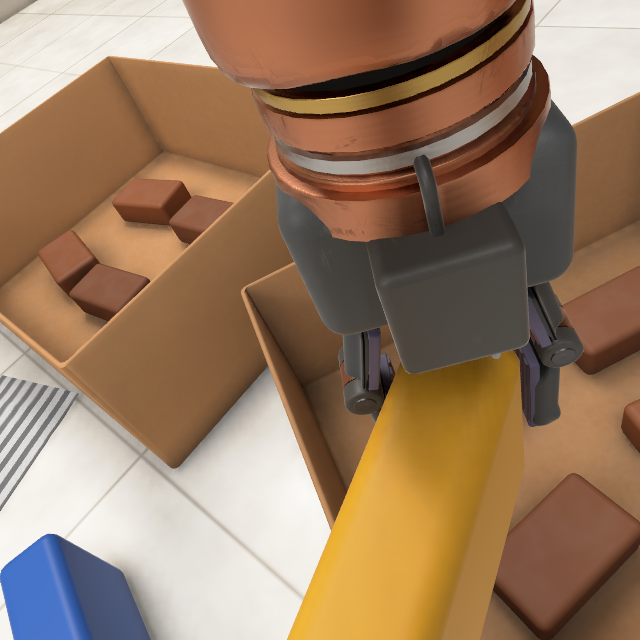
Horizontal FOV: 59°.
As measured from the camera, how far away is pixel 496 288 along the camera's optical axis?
0.121 metres

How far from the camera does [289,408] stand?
0.448m

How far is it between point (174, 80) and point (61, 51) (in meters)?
1.284

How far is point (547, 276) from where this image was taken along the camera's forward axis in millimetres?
149

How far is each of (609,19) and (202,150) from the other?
0.789m

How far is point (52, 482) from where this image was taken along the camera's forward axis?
723mm

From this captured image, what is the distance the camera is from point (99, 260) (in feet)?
3.317

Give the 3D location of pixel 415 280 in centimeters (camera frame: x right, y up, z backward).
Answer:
(2.0, 0.8, -11.7)

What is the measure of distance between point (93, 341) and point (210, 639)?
1.007ft

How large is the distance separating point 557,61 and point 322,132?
105.4cm

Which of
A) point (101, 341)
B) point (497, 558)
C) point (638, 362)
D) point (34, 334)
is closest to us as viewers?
point (497, 558)

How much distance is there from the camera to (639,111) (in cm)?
57.9

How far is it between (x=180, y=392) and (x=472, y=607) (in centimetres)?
49.8

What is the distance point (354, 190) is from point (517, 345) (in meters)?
0.055

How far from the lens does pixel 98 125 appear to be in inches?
42.62

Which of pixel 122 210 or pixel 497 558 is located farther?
pixel 122 210

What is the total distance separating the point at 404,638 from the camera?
14.3cm

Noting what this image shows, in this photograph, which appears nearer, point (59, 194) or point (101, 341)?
point (101, 341)

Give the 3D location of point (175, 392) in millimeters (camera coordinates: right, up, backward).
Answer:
(-162, -82, -631)

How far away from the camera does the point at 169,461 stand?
662 mm

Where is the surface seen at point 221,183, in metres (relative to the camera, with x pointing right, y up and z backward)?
(-0.185, 0.256, -1.053)

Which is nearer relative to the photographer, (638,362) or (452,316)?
(452,316)

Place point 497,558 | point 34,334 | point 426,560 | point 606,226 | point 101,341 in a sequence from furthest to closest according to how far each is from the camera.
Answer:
1. point 34,334
2. point 606,226
3. point 101,341
4. point 497,558
5. point 426,560
